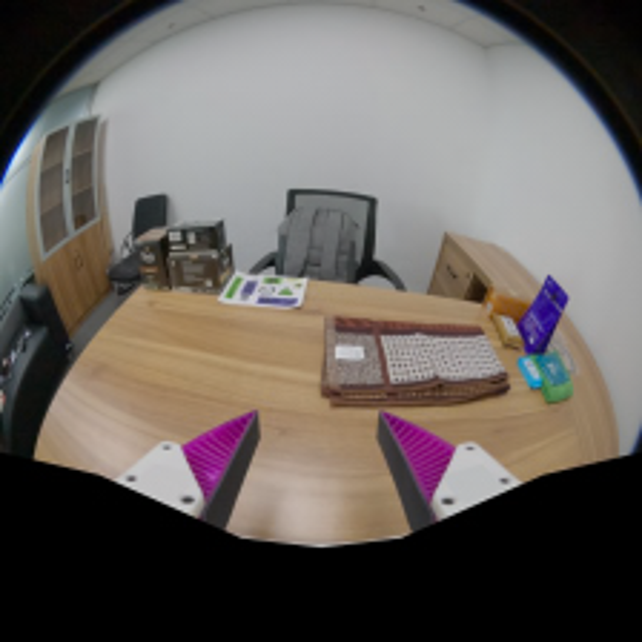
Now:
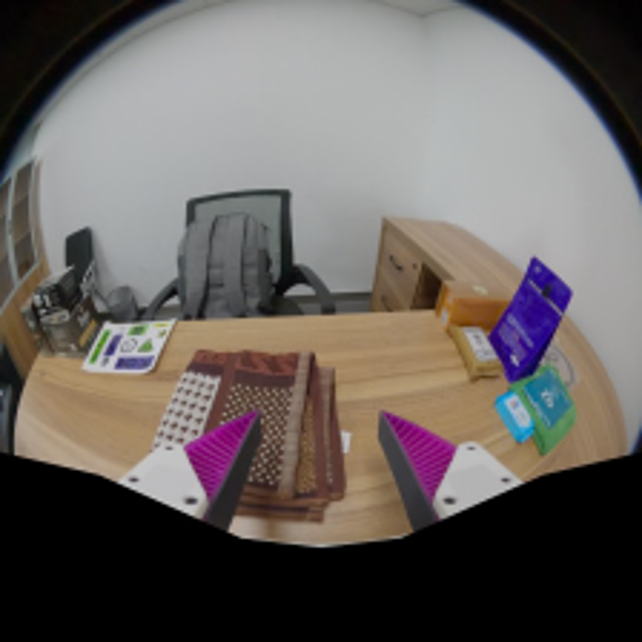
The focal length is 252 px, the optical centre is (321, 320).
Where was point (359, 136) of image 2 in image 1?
[429, 157]
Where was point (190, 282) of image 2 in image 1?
[292, 257]
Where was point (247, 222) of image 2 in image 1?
[344, 217]
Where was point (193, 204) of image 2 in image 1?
[293, 194]
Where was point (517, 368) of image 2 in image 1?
[532, 345]
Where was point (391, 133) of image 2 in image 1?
[456, 158]
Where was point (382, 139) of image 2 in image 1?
[448, 162]
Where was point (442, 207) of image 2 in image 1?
[492, 230]
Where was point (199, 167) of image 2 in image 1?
[288, 161]
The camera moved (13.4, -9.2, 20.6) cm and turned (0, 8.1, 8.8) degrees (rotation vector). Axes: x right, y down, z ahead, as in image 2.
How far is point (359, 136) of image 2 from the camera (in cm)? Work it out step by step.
Same point in image 1: (429, 157)
Lens distortion: too large to triangulate
Depth by eye ≈ 112.1 cm
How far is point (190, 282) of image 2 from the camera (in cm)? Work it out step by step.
Same point in image 1: (292, 257)
Lens distortion: too large to triangulate
Depth by eye ≈ 73.0 cm
